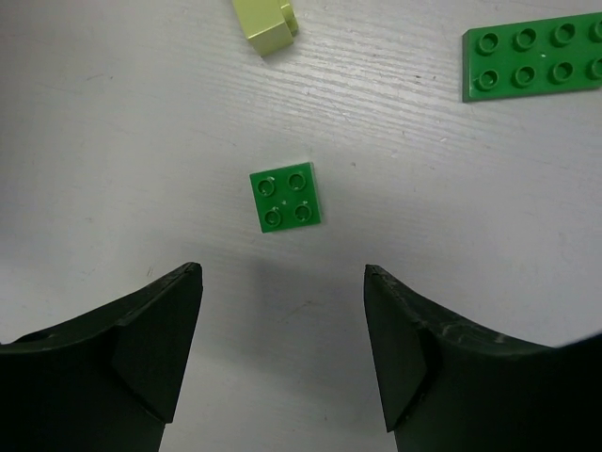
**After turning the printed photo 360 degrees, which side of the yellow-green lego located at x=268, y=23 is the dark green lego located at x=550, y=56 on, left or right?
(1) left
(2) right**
2

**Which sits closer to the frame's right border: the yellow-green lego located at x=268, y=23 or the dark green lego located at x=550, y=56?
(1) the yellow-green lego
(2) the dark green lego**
2

